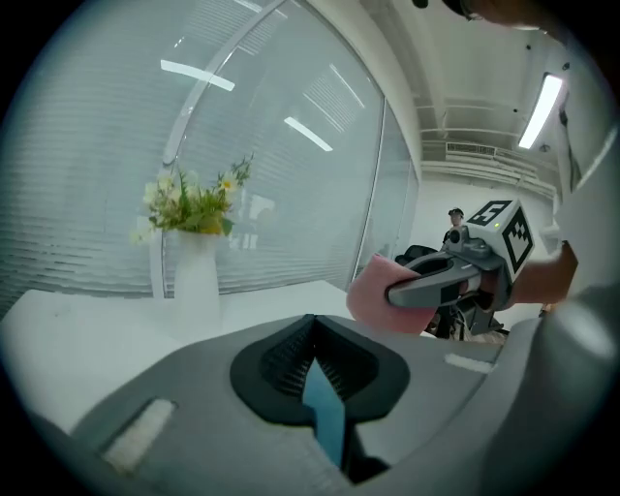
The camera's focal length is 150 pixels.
Need the farther of point (247, 285) and point (247, 325) from the camera.
point (247, 285)

Depth check: is point (293, 215) in front of point (282, 154) from the camera's point of view? Reply YES or NO.
NO.

depth from camera for point (186, 269)
(Unit: centimeters) Roughly is fine. Leave out the unit.
20

Determine whether point (385, 295) is positioned farther from the camera than point (286, 147). Reply YES or NO.
NO.

In the actual world, point (247, 285) is how far from point (186, 269)? (Unit: centimeters) Roughly is fine. Leave out the unit.
33

Estimate how far point (286, 147) lies from point (247, 325) in the physical scene. (Unit: centimeters) Roughly is fine. Leave out the unit.
61

